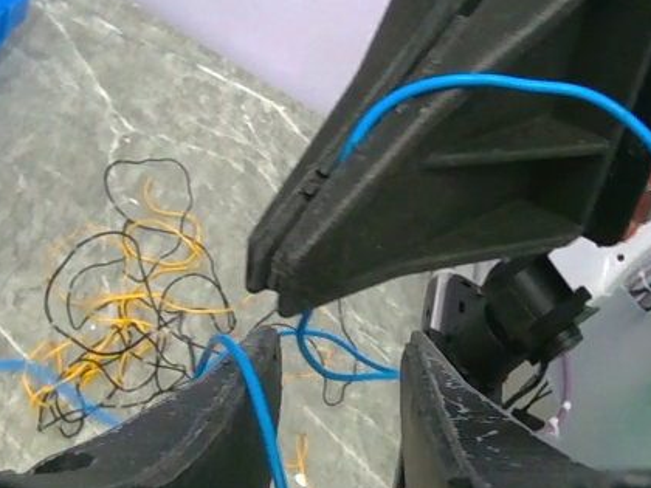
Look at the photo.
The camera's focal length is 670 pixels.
further back: point (x=163, y=154) or point (x=518, y=309)	point (x=163, y=154)
depth diff point (x=213, y=169) - point (x=37, y=282)	0.15m
larger camera distance point (x=484, y=405) or point (x=199, y=6)	point (x=199, y=6)
estimated depth of point (x=172, y=107)	0.67m
